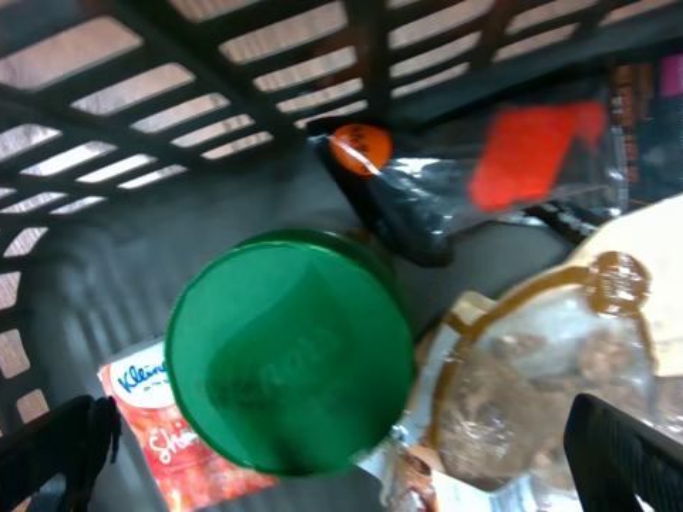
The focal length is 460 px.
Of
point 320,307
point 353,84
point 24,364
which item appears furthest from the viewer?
point 24,364

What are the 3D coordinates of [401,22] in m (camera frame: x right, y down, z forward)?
(0.014, -0.056, 0.110)

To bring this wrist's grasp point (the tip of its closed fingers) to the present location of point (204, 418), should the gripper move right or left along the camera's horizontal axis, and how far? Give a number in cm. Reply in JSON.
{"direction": "left", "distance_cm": 3.5}

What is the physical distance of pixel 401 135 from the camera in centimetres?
16.8

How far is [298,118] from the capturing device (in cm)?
15.5

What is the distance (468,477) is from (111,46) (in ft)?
0.575

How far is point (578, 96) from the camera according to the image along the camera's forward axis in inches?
6.48

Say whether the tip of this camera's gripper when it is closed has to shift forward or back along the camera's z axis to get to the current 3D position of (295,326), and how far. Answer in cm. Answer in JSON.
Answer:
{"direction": "forward", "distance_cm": 2.0}

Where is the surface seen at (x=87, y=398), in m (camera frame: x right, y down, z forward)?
(-0.050, 0.028, 0.090)

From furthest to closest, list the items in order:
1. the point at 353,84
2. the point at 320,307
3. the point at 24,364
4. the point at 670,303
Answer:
1. the point at 24,364
2. the point at 670,303
3. the point at 353,84
4. the point at 320,307

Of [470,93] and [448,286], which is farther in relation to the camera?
[448,286]

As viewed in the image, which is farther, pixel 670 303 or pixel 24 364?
pixel 24 364

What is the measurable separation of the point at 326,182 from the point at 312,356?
95mm

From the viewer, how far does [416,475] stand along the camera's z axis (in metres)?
0.179

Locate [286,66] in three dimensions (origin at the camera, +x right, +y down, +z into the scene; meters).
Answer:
(-0.014, -0.047, 0.114)

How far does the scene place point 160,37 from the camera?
8.5cm

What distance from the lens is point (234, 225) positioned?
20.0 centimetres

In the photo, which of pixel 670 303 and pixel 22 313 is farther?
pixel 22 313

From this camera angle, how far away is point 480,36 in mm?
132

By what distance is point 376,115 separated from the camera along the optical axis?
0.566 feet

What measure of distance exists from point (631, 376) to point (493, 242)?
0.230 ft

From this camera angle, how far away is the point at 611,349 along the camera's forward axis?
0.167 m

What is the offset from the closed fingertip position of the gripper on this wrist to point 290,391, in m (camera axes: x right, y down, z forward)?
(-0.011, 0.001, 0.023)

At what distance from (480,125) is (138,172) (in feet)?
0.398

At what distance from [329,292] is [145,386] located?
0.110m

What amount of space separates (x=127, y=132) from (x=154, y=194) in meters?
0.074

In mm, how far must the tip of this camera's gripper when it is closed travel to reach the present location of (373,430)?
28
